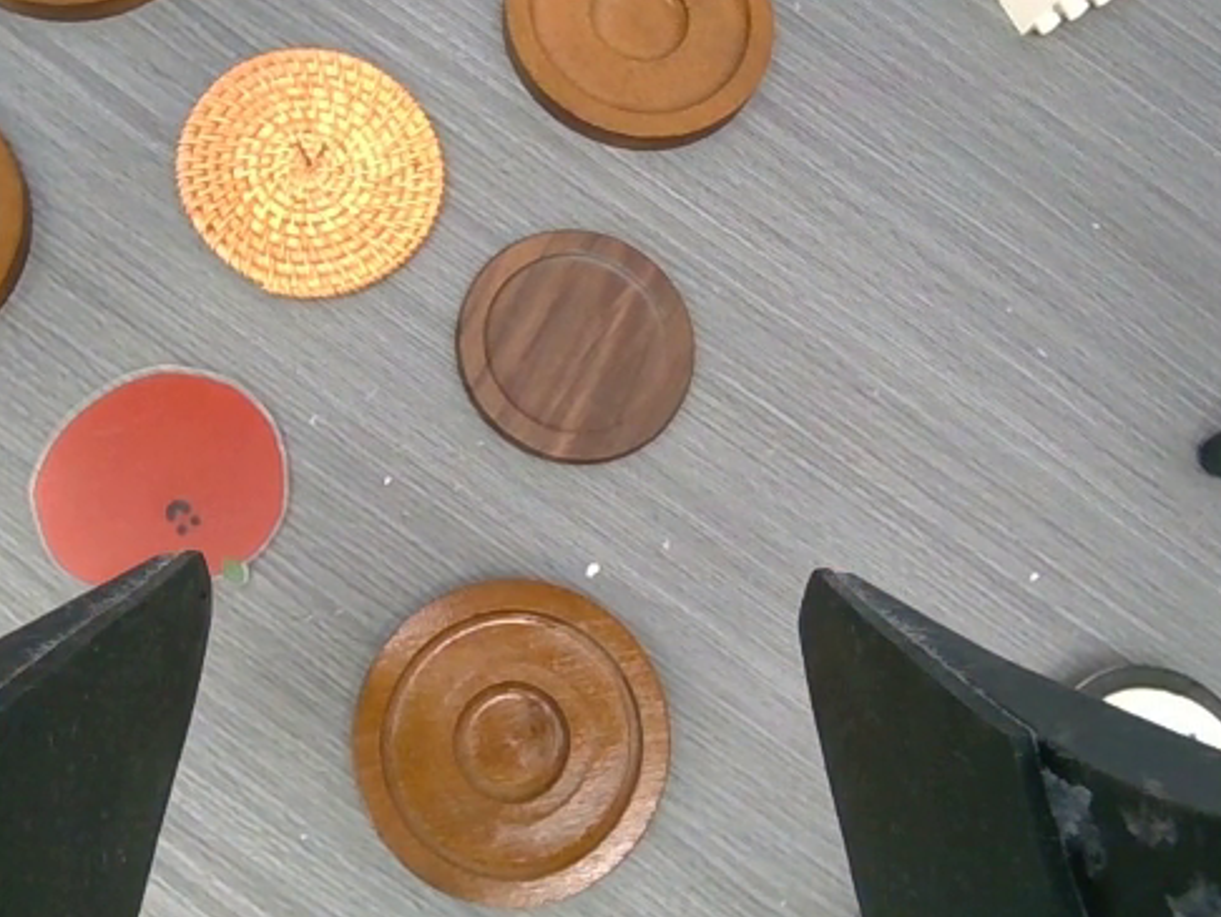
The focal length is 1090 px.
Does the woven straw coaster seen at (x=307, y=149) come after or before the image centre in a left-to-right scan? before
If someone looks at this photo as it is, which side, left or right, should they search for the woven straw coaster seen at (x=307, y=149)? left
